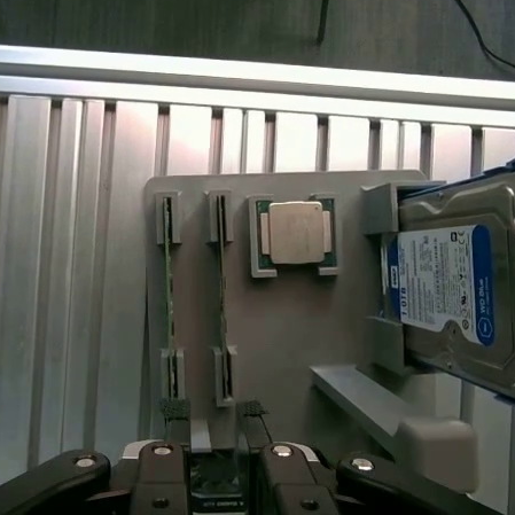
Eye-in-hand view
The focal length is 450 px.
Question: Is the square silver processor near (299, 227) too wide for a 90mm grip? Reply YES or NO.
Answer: NO

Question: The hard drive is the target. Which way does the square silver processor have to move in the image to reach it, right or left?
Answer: right

